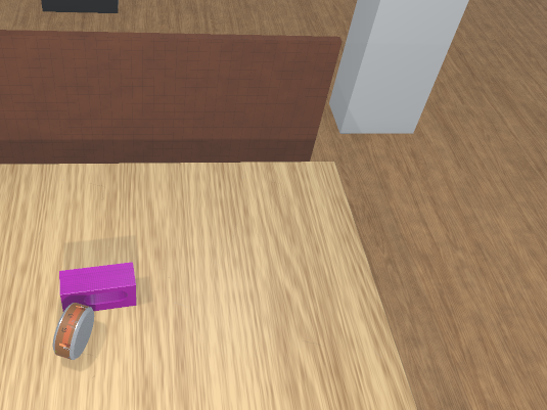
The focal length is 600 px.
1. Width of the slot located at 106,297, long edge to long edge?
~3 centimetres
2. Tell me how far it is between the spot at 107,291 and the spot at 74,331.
~10 centimetres
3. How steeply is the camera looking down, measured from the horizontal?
~47 degrees
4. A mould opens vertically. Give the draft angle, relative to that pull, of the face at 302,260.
~90 degrees
